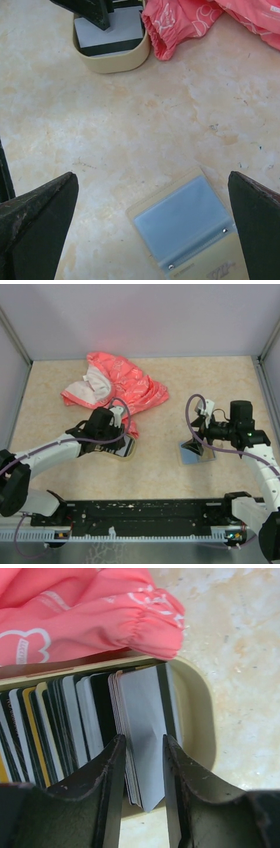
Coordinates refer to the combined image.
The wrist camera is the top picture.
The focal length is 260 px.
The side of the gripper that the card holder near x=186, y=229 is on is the right.
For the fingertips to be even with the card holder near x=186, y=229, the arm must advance 1.1 inches.
